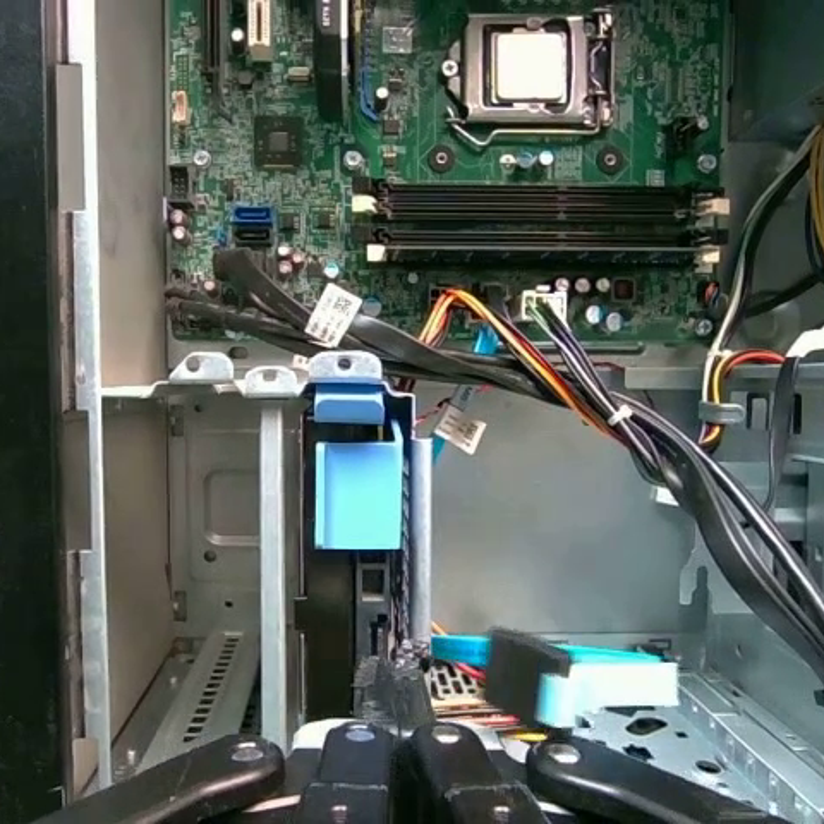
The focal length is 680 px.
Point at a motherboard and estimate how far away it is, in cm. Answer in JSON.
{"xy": [517, 153], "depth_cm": 29.7}
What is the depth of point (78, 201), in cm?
14.9
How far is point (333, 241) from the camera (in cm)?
29.9
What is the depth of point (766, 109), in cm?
28.2
